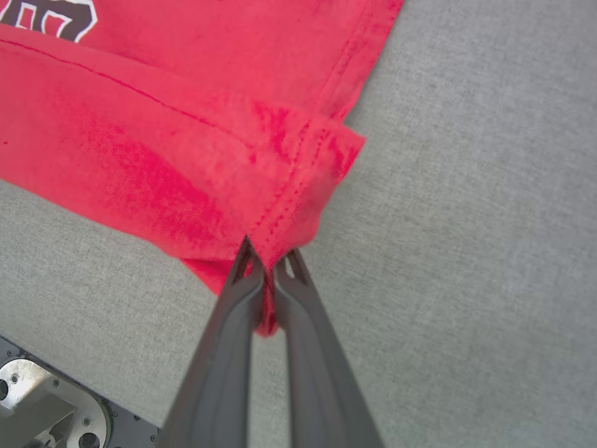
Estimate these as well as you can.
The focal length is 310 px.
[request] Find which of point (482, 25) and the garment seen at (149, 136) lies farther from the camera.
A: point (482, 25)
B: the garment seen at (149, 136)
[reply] A
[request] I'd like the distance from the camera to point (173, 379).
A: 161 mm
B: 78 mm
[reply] A
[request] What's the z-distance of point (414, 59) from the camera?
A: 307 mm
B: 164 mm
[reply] B
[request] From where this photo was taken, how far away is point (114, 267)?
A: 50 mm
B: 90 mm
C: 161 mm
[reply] C
